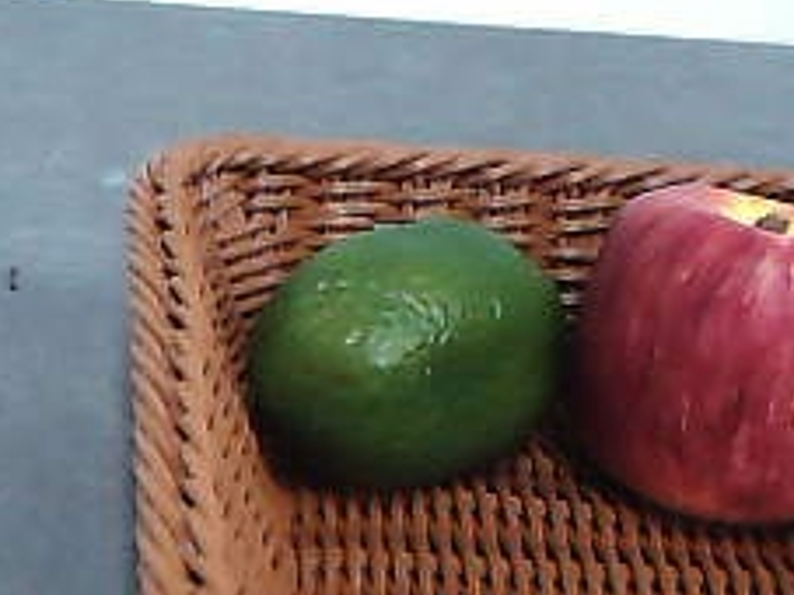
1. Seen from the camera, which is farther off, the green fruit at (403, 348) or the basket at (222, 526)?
The green fruit
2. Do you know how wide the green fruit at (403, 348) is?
About 71 mm
